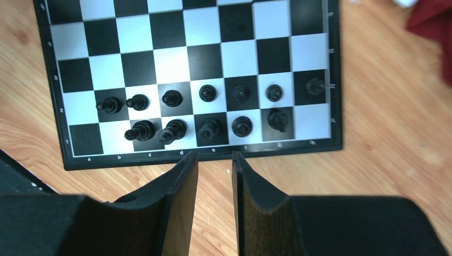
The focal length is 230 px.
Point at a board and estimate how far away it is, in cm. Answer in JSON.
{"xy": [129, 48], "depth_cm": 21.1}
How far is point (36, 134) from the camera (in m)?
0.243
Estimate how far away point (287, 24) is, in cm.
20.3
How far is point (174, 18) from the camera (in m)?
0.206
